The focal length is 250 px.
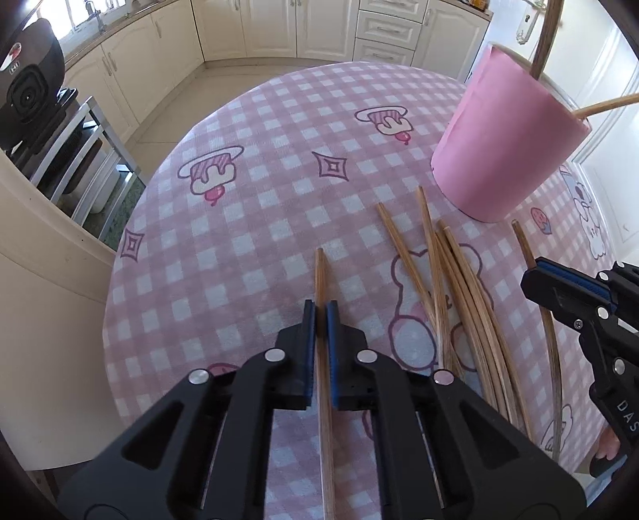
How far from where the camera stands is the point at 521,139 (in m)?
0.086

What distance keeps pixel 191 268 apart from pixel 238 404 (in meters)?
0.098

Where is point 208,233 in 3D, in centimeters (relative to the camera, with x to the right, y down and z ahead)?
(-7.0, -0.8, 14.0)

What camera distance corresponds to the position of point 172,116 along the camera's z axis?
3.978 ft

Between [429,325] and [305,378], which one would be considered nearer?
[305,378]

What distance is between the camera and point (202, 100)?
126.9 cm

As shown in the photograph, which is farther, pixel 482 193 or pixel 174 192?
pixel 174 192

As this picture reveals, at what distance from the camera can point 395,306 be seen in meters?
0.128

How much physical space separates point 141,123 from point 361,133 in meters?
1.631

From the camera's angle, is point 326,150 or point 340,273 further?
point 326,150

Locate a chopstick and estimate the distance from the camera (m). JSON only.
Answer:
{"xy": [319, 276], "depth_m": 0.130}

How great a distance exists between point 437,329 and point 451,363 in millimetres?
24

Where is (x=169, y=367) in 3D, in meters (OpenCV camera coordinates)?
(-0.085, 0.068, 0.107)

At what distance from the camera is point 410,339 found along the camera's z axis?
12.0 centimetres

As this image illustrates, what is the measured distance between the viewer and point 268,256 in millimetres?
136

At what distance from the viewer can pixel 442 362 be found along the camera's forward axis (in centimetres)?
11.1

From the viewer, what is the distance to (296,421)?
0.331 ft

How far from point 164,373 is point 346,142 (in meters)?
0.198
